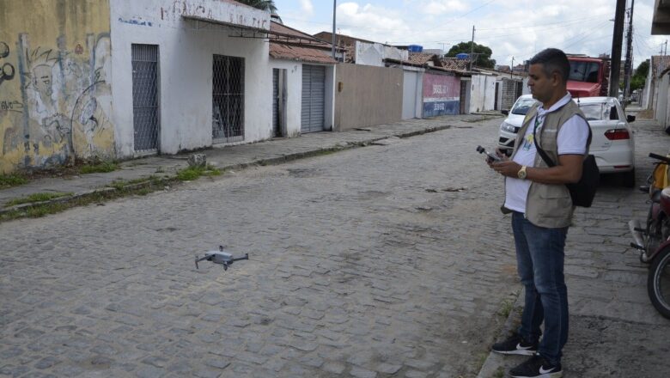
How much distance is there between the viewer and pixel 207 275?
591cm

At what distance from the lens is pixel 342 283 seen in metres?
5.79

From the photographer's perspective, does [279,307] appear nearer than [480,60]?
Yes

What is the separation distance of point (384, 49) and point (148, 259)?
2595 centimetres

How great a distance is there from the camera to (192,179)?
1181 centimetres

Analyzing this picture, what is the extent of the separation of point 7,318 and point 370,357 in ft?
9.04

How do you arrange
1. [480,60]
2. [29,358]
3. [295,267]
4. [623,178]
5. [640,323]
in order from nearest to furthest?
1. [29,358]
2. [640,323]
3. [295,267]
4. [623,178]
5. [480,60]

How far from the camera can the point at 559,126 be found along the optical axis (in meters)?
3.50

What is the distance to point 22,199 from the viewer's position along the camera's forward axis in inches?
358

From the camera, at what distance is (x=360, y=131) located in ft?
77.0

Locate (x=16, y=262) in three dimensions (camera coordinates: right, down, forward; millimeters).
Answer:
(-3147, 726, 6230)

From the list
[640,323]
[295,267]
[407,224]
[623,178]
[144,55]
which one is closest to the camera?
[640,323]

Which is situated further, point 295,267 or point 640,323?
point 295,267

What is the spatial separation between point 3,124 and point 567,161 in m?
9.87

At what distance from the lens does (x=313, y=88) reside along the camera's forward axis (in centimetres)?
2211

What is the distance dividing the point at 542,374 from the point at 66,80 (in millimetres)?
10558

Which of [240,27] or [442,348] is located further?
[240,27]

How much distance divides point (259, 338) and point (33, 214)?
5.40 m

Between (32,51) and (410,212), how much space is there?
713 cm

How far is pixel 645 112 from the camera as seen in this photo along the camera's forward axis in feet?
142

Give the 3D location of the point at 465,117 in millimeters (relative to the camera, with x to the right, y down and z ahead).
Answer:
(7518, -4116, 36156)

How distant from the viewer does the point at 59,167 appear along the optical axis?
11.7 meters

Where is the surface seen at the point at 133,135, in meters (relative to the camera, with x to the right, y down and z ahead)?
(-4.34, -1.16, 13.56)
